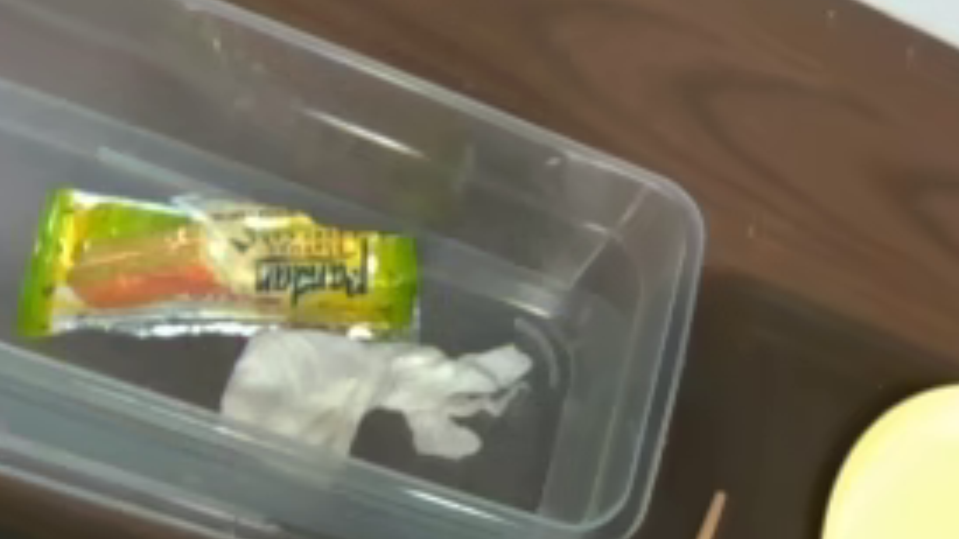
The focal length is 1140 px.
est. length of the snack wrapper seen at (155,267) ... 132 mm
